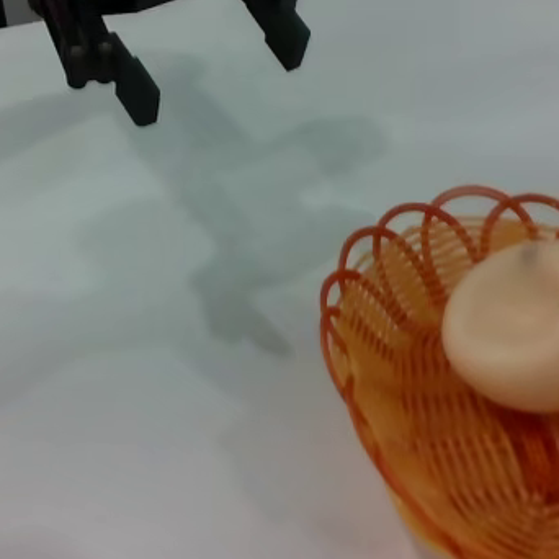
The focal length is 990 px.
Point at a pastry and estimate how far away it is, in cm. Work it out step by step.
Position in the image: (525, 326)
Endpoints: (497, 251), (544, 411)
Apparent size = √((544 - 497)² + (411 - 251)²) = 167 px
True size ≈ 6.3 cm
Distance from the camera = focal length · true size / apparent size = 990 · 6.3 / 167 = 37.3 cm
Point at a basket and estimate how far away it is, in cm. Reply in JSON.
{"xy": [487, 523], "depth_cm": 33.0}
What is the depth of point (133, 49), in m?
0.719
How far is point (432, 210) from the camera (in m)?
0.415
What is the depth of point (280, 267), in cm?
49.4
